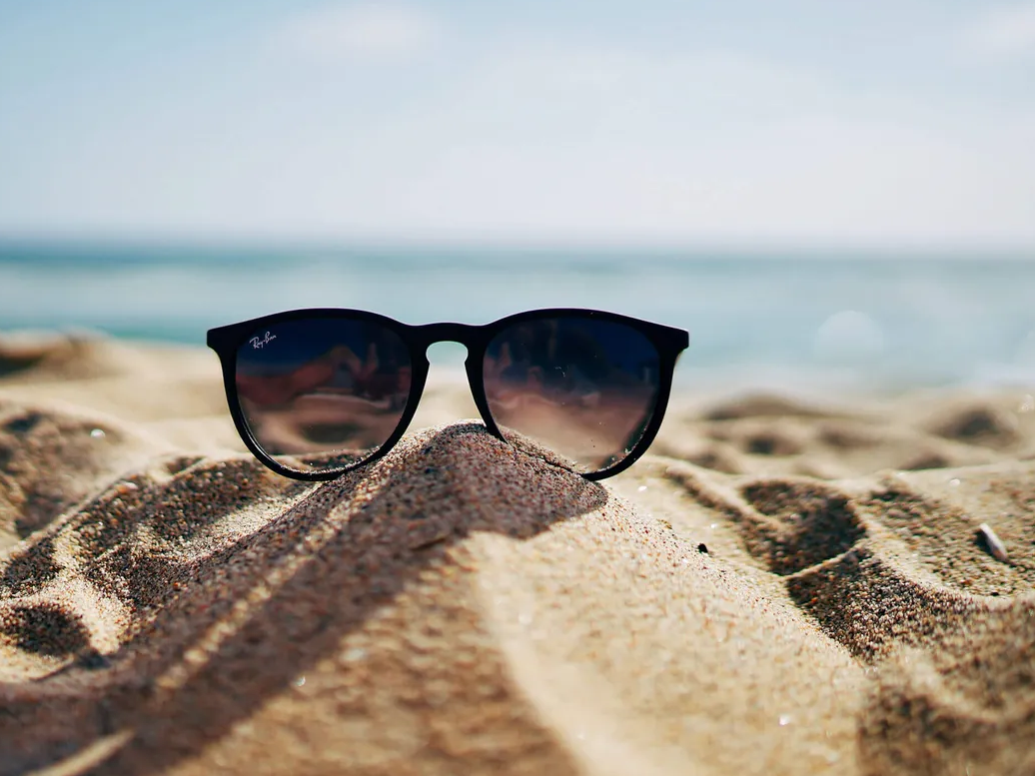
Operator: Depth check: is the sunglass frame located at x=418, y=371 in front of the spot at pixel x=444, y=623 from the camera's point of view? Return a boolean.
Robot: false
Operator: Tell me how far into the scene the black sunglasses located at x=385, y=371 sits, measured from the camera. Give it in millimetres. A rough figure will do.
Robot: 292 millimeters
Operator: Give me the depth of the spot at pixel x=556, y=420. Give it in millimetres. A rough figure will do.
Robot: 291 millimeters
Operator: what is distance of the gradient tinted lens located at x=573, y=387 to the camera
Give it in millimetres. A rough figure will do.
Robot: 291 millimeters
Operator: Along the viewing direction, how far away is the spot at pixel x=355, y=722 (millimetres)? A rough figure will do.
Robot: 186 millimeters
